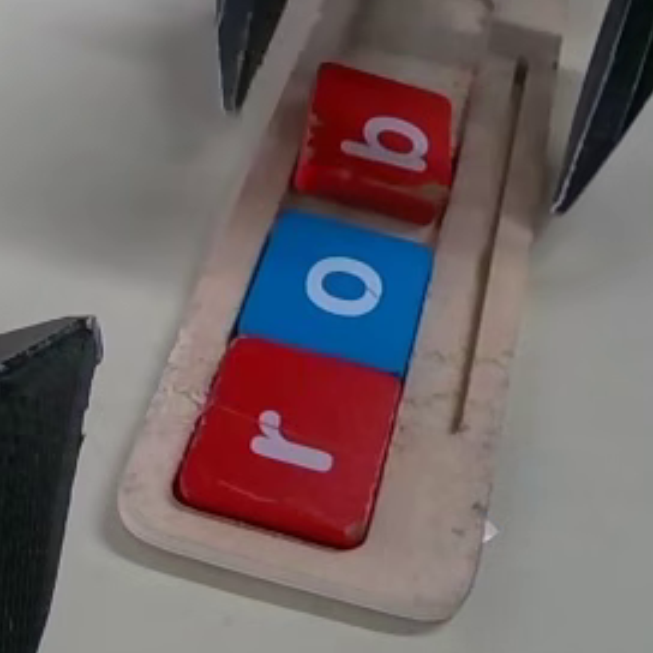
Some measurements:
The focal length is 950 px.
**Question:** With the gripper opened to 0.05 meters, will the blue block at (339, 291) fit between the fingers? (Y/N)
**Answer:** Y

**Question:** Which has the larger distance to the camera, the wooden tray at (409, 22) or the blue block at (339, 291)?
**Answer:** Of the wooden tray at (409, 22) and the blue block at (339, 291), the more distant from the viewpoint is the wooden tray.

